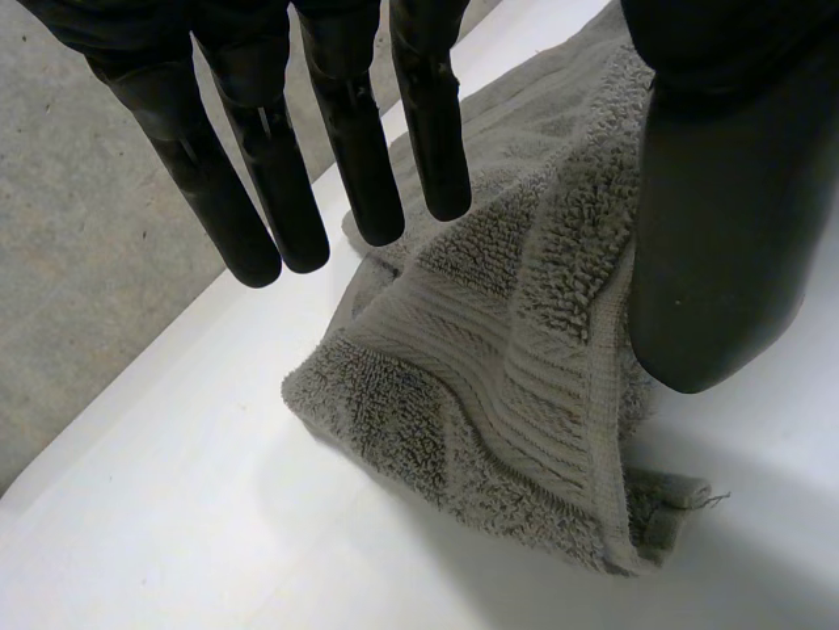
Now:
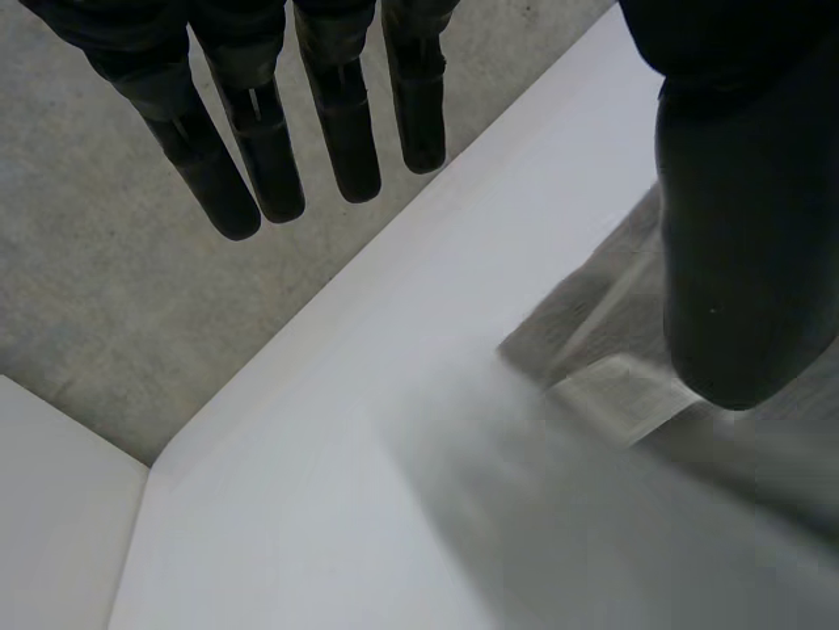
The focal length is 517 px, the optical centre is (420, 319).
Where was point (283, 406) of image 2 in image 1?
[131, 428]
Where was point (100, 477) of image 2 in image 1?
out of view
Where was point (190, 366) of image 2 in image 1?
[42, 394]
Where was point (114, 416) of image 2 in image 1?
out of view
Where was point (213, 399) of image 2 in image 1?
[68, 426]
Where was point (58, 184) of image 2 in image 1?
out of view
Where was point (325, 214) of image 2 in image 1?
[185, 234]
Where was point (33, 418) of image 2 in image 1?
out of view
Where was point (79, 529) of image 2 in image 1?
out of view
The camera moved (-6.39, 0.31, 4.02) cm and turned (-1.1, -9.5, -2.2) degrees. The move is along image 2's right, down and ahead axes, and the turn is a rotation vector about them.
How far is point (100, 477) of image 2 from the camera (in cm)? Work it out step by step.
Same point in image 1: out of view, so can't triangulate
Depth by eye ≈ 56.4 cm
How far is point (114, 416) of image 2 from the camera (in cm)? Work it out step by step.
Same point in image 1: out of view, so can't triangulate
Depth by eye ≈ 64.2 cm
